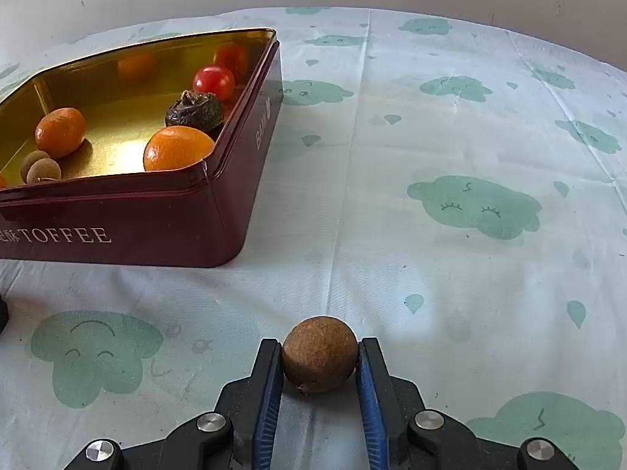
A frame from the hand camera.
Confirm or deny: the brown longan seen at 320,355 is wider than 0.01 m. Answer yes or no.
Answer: Yes
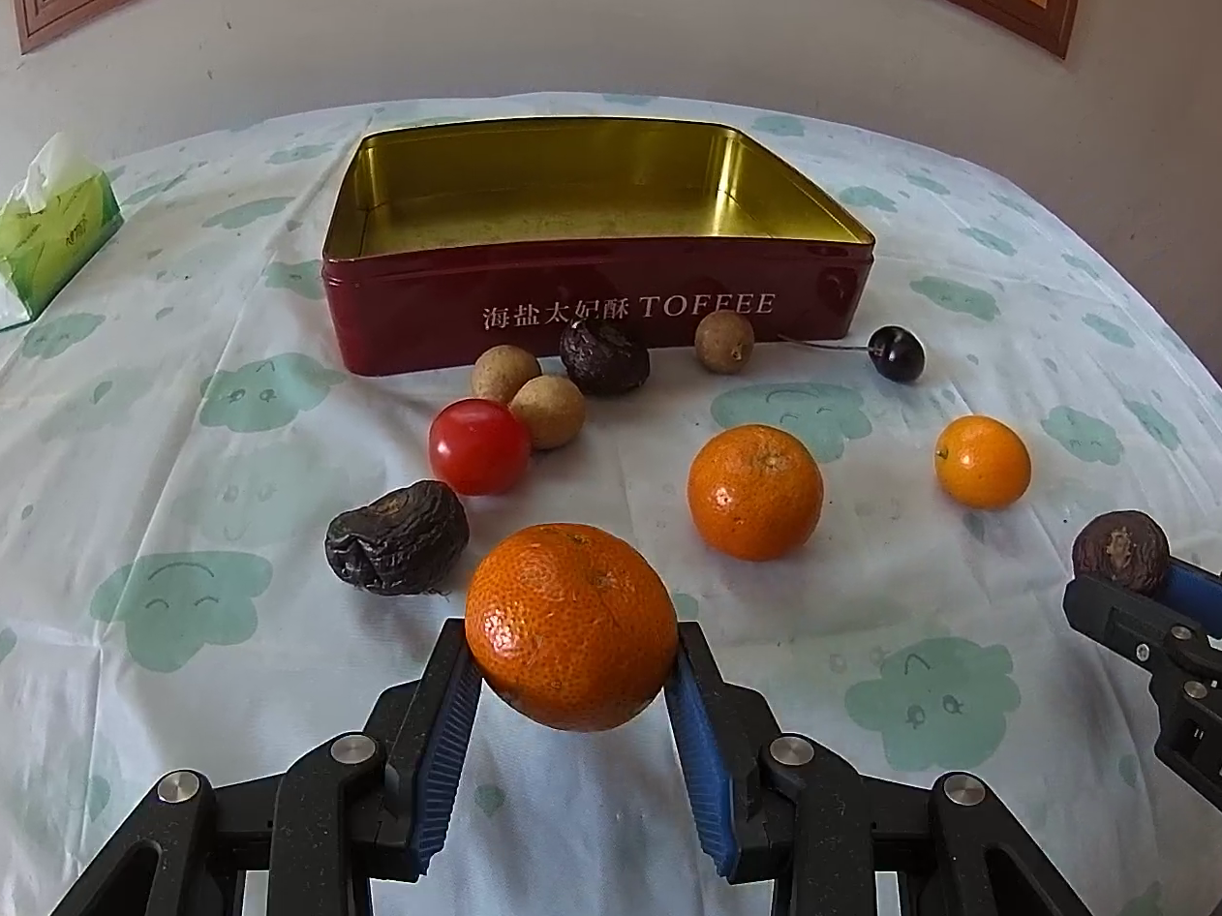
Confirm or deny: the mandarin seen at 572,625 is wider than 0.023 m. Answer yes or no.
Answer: Yes
